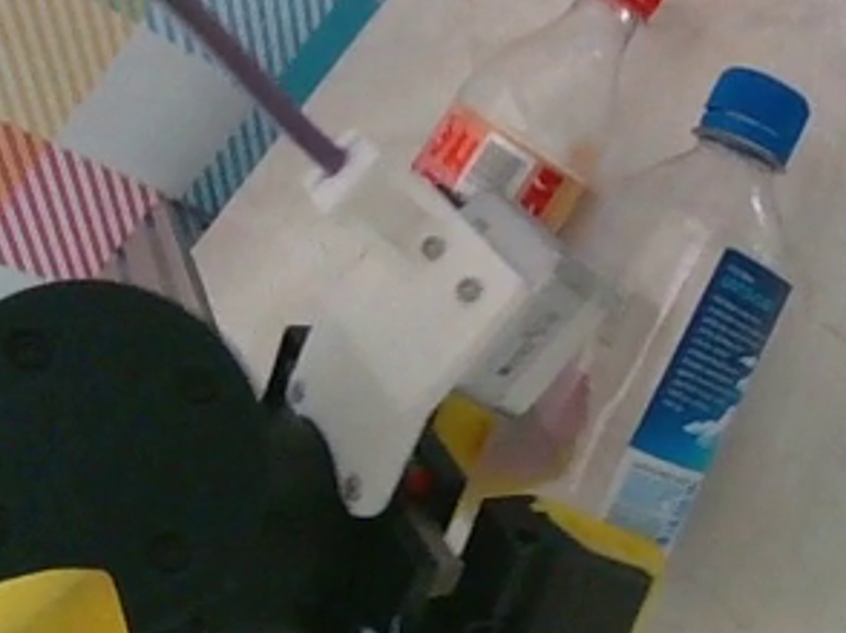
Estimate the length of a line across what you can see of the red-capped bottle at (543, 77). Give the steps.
Actual size ≈ 4.9 cm
Opposite edges: (501, 50), (608, 118)
Size in the image = √((608 − 501)² + (118 − 50)²) = 127 px
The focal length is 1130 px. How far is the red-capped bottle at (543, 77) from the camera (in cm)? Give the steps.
Distance = focal length × actual size ÷ size in the image = 1130 × 4.9 ÷ 127 = 43.6 cm
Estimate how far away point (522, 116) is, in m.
0.426
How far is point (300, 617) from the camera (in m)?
0.249
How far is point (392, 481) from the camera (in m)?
0.247
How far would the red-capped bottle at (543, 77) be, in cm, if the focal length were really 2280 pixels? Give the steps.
Distance = focal length × actual size ÷ size in the image = 2280 × 4.9 ÷ 127 = 88.0 cm
